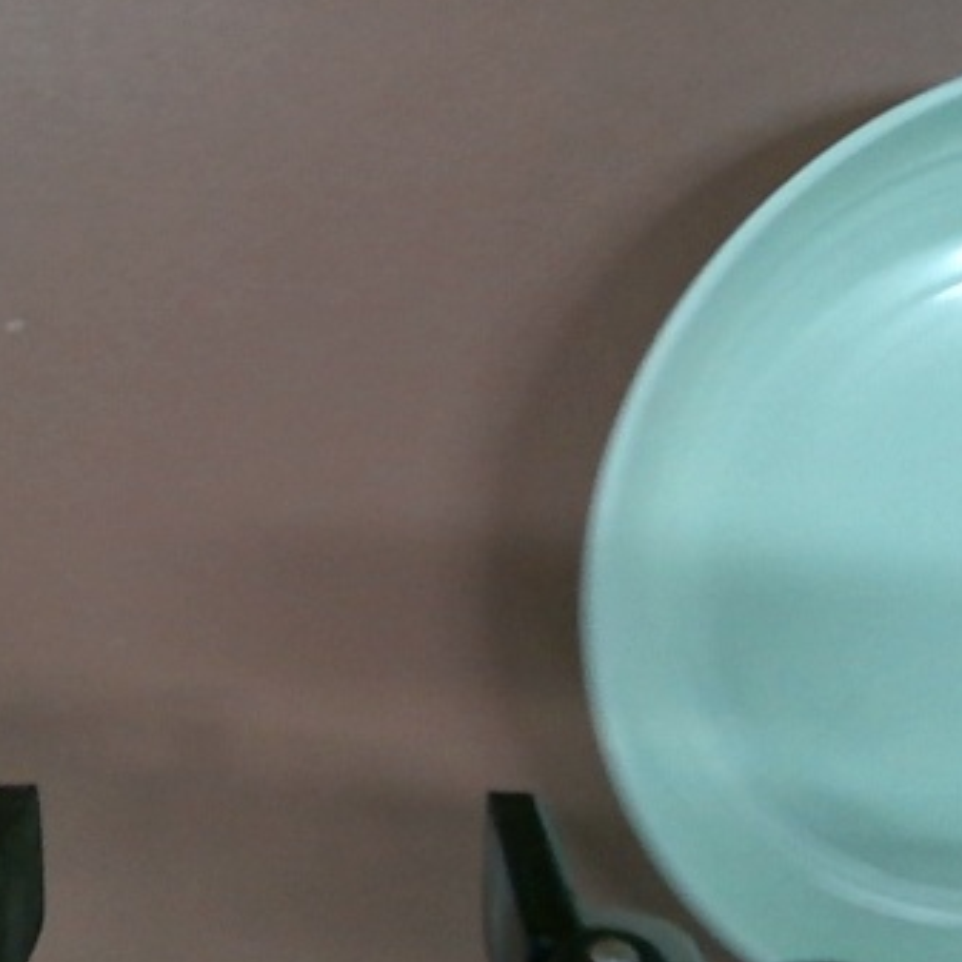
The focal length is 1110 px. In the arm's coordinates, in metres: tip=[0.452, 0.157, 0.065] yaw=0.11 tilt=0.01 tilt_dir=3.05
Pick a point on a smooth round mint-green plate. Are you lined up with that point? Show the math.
Smooth round mint-green plate: at (940, 401)
Where the gripper would land: (290, 681)
Offset right in the picture ≈ 0.132 m
Offset up in the picture ≈ 0.060 m
Picture right, in the arm's axes = (cos(yaw), sin(yaw)) = (cos(0.11), sin(0.11)) = (0.994, 0.110)
Picture up, in the arm's axes = (-sin(yaw), cos(yaw)) = (-0.110, 0.994)
Move = offset right · picture right + offset up · picture up = 0.132 · (0.994, 0.110) + 0.060 · (-0.110, 0.994) = (0.125, 0.074) m
Goal = tip + move = (0.452, 0.157) + (0.125, 0.074) = (0.577, 0.231) m
Length of the move = √(0.125² + 0.074²) = 0.145 m
Lined up (within 0.02 m)? 0.145 ≥ 0.02, so no
